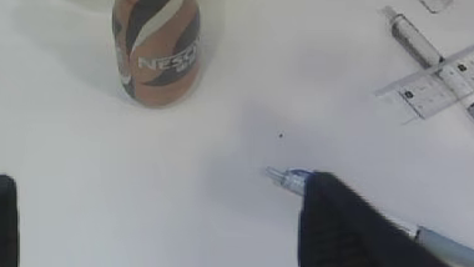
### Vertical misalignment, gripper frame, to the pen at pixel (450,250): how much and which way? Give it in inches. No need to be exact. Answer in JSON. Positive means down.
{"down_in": 7}

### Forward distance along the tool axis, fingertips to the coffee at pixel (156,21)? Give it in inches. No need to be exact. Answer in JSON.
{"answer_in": 9}

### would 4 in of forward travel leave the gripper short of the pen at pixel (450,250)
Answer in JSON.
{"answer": true}

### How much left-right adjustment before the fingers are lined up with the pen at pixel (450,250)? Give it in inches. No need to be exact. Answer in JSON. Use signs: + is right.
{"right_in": 7}

